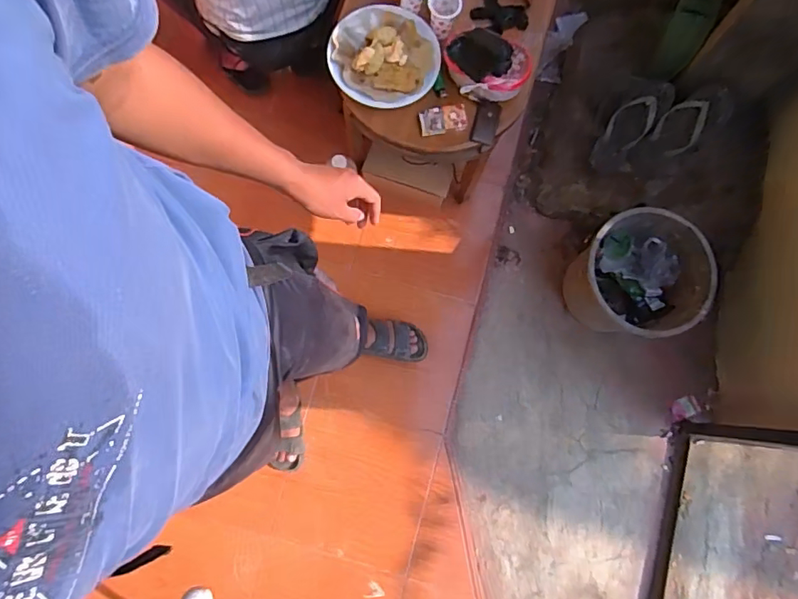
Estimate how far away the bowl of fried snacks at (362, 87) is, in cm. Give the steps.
Endpoints: (325, 57), (441, 56)
Real span: about 26.0 cm
Span in the image = sqrt((441 - 325)^2 + (57 - 56)^2) = 116 px
Focal length: about 510 px
Distance from the camera = focal length * real span / span in the image = 510 * 26.0 / 116 = 114.3 cm
